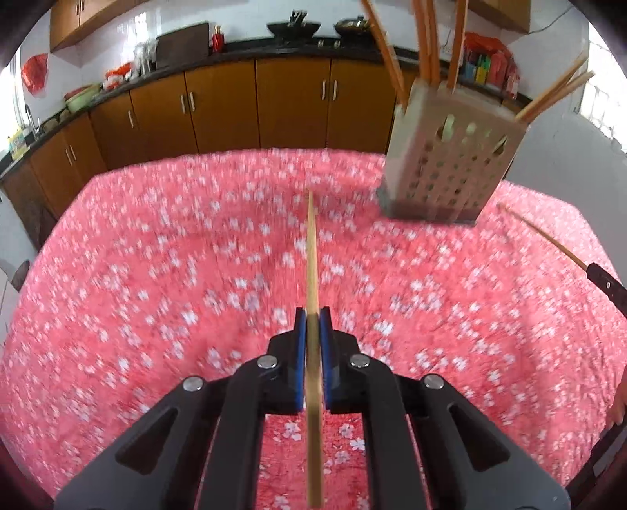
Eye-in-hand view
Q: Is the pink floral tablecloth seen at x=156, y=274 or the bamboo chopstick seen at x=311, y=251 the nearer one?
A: The bamboo chopstick
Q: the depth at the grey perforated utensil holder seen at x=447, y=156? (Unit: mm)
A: Approximately 178 millimeters
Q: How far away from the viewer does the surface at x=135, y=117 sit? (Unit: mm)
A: Approximately 940 millimeters
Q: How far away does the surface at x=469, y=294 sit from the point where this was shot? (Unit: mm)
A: Approximately 183 millimeters
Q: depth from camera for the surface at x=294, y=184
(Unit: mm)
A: Approximately 272 millimeters
